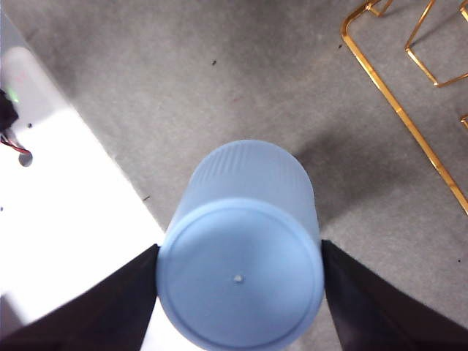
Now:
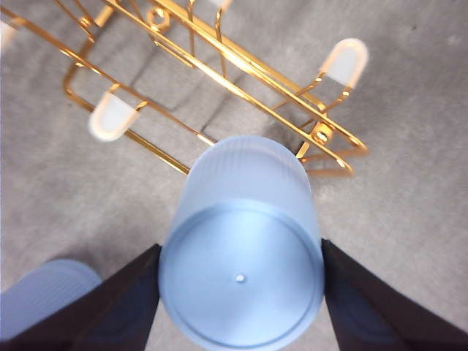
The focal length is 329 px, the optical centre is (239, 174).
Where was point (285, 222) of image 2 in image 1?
moved
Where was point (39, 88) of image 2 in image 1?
[317, 20]
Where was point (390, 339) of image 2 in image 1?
on the gripper
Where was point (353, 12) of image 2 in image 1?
out of view
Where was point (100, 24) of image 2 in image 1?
out of view
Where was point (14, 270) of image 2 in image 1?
hidden
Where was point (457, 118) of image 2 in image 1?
out of view
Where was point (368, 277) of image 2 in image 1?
on the gripper
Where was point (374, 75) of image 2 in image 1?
out of view
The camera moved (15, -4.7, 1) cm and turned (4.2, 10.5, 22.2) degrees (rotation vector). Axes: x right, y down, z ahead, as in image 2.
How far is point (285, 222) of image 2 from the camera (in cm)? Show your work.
Same point in image 1: it moved, so can't triangulate
Estimated depth ≈ 10.6 cm
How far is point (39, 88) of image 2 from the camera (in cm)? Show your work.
Same point in image 1: (317, 20)
Lens distortion: small
With the camera's turn undone = (317, 20) rotated by (-4.2, -10.5, -22.2) degrees = (199, 44)
Shift in x = 199 − 39 = 160 px
Pixels from centre = 199 − 239 = -40 px
Depth = (focal length × move right − pixels from centre × move ahead) ÷ shift = (329 × 15 − (-40) × 1) ÷ 160 = (4935 − (-40)) ÷ 160 = 4975 ÷ 160 = 31.1 cm
